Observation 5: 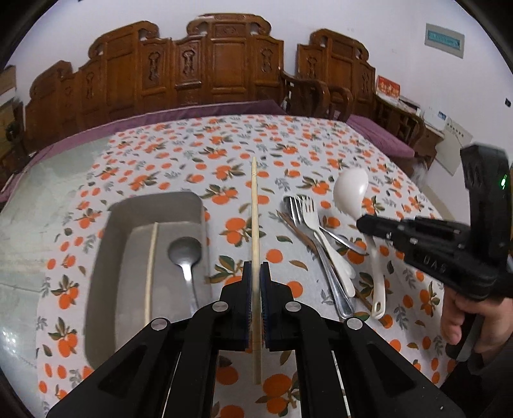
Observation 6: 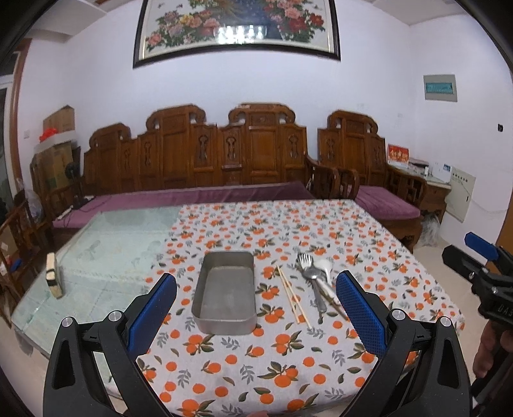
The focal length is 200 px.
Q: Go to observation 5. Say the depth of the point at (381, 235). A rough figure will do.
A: 16 centimetres
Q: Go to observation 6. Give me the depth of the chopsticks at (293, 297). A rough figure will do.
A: 42 centimetres
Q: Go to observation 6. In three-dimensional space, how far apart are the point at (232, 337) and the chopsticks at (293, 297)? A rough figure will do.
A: 17 centimetres
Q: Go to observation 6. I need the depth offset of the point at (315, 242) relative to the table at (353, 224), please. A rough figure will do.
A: -10 centimetres
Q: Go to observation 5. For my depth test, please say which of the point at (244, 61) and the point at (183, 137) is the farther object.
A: the point at (244, 61)
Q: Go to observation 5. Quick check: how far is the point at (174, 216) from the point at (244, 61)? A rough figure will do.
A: 118 centimetres
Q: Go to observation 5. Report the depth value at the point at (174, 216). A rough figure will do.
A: 25 centimetres
